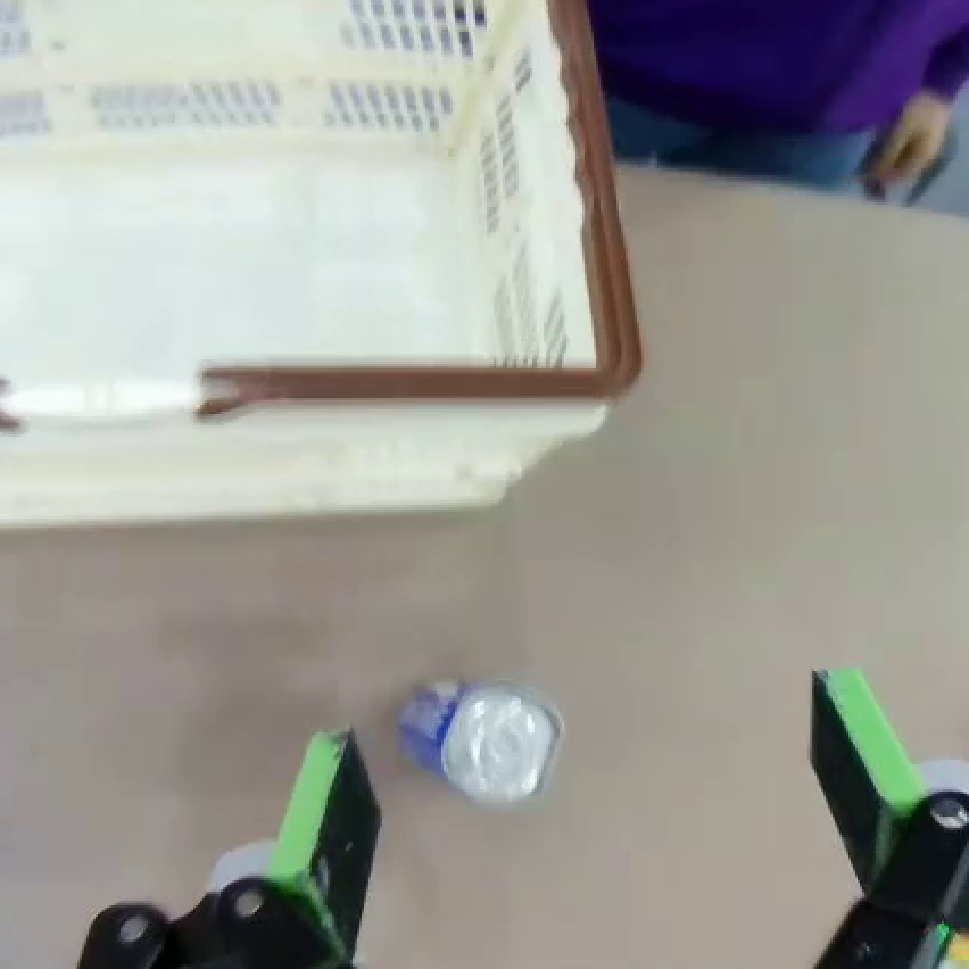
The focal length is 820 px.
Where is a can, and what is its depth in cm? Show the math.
Pixel: (490, 735)
Edge pixels: (481, 683), (481, 801)
Span in the image = 801 − 683 = 118 px
True span ≈ 4.9 cm
Depth = focal length × true span / span in the image = 820 × 4.9 / 118 = 34.1 cm
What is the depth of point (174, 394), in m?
0.254
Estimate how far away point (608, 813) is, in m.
0.469
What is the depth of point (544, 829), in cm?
45.4
